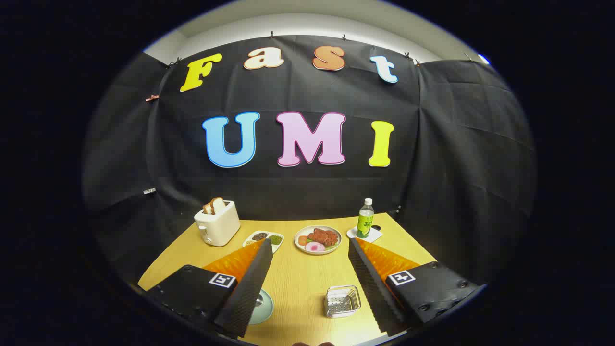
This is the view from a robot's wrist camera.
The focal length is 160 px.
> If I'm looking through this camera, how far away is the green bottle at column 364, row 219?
I'd estimate 577 millimetres.
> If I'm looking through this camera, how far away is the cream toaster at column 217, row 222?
I'd estimate 534 millimetres.
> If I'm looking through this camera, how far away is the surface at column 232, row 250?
I'd estimate 536 millimetres.
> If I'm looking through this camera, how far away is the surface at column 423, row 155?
I'd estimate 876 millimetres.
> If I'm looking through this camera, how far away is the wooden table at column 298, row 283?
I'd estimate 387 millimetres.
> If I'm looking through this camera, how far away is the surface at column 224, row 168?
I'd estimate 760 millimetres.
